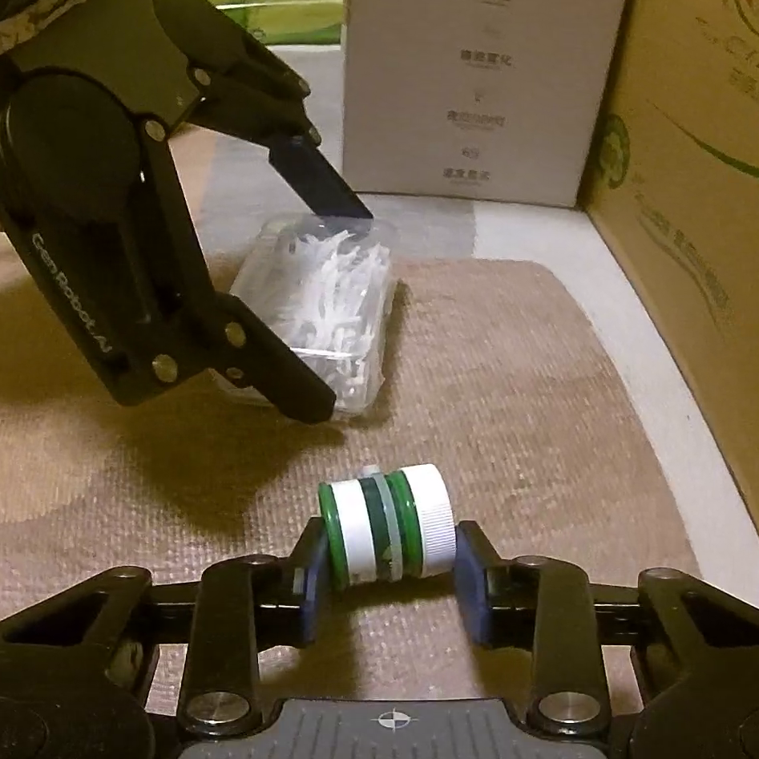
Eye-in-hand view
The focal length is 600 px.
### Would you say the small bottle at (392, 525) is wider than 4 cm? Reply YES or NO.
NO.

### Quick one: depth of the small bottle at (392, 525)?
0.133 m.

